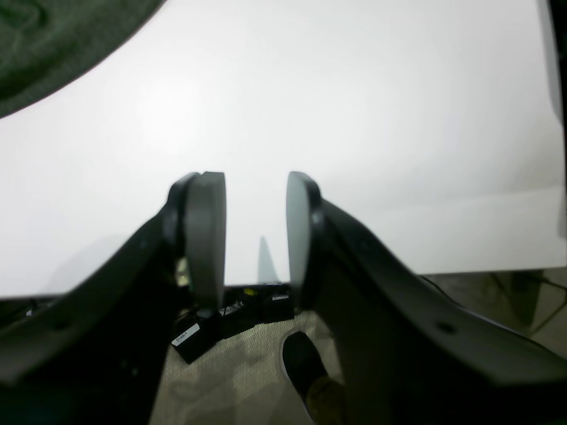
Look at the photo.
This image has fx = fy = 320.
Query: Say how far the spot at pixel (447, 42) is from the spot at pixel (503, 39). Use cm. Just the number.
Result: 5
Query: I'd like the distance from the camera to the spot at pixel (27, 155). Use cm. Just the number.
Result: 16
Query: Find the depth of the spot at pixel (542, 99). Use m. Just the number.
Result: 0.26
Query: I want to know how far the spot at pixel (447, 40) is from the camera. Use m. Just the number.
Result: 0.24
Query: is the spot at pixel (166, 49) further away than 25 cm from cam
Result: No
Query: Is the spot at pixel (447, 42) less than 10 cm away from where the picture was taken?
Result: No
